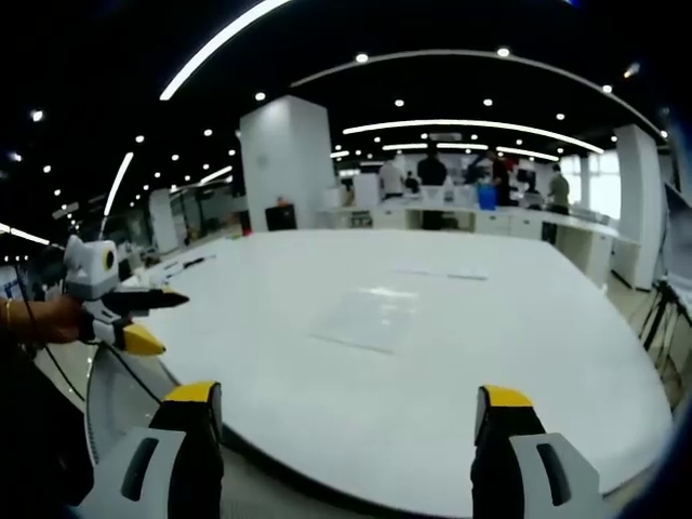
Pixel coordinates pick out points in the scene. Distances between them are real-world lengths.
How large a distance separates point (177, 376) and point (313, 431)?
269 millimetres

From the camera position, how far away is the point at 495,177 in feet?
8.645

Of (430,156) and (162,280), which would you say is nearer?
(162,280)

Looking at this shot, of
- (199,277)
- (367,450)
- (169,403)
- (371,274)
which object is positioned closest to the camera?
(169,403)

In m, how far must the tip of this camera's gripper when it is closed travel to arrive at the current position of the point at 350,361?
0.230

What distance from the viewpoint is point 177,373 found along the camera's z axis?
0.306 m

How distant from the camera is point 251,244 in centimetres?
125.3

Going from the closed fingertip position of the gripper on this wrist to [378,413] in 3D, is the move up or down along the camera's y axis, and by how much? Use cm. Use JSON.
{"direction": "down", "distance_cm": 11.5}

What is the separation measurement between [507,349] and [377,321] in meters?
0.255

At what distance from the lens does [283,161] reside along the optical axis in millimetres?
2500

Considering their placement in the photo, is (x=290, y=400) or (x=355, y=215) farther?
(x=355, y=215)

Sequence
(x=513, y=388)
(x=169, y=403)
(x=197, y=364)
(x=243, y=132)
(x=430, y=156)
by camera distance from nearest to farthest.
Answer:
(x=169, y=403)
(x=513, y=388)
(x=197, y=364)
(x=243, y=132)
(x=430, y=156)

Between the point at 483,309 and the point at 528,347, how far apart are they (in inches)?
5.82

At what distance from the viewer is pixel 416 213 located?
8.913 feet

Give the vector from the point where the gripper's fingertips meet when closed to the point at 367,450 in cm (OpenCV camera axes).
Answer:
(1.2, 13.6, 7.0)

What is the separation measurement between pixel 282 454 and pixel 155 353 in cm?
17.4

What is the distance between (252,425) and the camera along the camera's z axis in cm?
23.0

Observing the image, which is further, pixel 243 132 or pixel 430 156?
pixel 430 156

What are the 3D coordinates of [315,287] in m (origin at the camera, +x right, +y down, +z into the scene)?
(-0.083, 0.029, 0.620)

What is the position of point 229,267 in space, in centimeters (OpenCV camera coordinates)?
(-48.2, -3.6, 86.8)

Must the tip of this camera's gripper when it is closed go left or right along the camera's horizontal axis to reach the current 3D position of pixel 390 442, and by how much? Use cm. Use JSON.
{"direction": "right", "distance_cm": 3.9}

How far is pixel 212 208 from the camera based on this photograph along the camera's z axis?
3.982 m

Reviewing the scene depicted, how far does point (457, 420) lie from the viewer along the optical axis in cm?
21.4

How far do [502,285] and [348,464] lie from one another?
568mm

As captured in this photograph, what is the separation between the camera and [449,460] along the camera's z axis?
0.546 feet

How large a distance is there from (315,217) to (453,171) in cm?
379.5

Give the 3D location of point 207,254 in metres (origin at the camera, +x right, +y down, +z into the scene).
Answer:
(-0.811, -0.127, 1.163)
